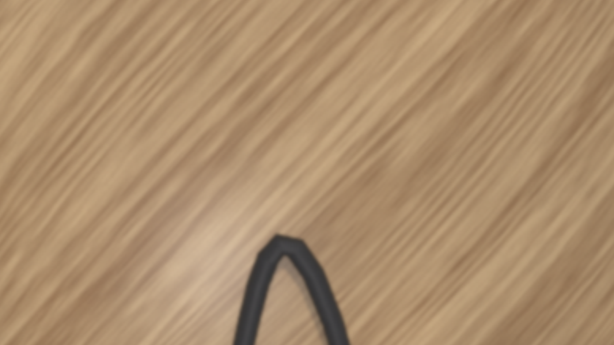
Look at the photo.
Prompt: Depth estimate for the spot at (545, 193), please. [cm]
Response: 16.2 centimeters

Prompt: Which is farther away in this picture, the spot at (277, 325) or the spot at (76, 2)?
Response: the spot at (277, 325)

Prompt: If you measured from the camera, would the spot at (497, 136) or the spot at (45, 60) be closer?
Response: the spot at (45, 60)

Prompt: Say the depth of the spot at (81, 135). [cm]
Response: 13.8 centimeters

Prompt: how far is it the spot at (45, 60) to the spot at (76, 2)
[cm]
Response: 1.9 centimeters

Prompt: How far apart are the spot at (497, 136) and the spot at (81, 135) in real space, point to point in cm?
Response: 12.6 centimeters

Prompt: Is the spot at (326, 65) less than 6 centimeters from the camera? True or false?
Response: false

